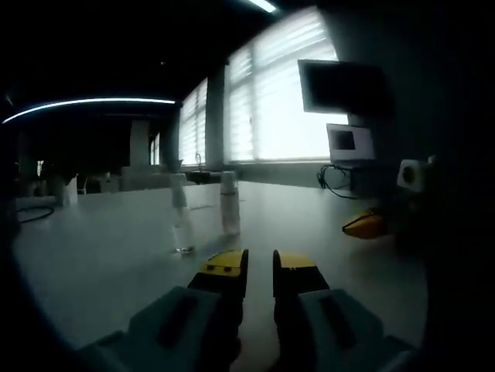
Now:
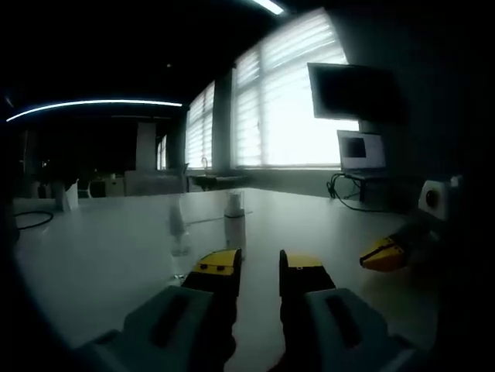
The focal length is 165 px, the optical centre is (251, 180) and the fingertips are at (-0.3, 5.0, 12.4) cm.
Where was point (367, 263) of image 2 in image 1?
[349, 230]
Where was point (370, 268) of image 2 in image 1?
[352, 235]
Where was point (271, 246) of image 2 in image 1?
[264, 236]
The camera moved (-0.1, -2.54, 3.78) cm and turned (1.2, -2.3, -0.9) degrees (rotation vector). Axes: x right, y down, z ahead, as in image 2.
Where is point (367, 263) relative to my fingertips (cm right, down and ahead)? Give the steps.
Same point in image 1: (349, 230)
Lens distortion: too large to triangulate
Estimated depth ~ 14.1 cm
Right of the camera ~ 13.9 cm
Down from the camera ~ 10.0 cm
Offset = (right, down, depth) - fingertips = (13.9, 10.0, 14.1) - (-0.3, 5.0, 12.4) = (14.2, 5.0, 1.7) cm
Between the fingers? no
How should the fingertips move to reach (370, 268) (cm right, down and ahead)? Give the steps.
Same point in image 1: (352, 235)
Lens distortion: too large to triangulate
Estimated depth ~ 13.7 cm
Right of the camera ~ 14.4 cm
Down from the camera ~ 10.6 cm
Offset = (right, down, depth) - fingertips = (14.4, 10.6, 13.7) - (-0.3, 5.0, 12.4) = (14.7, 5.6, 1.3) cm
Between the fingers? no
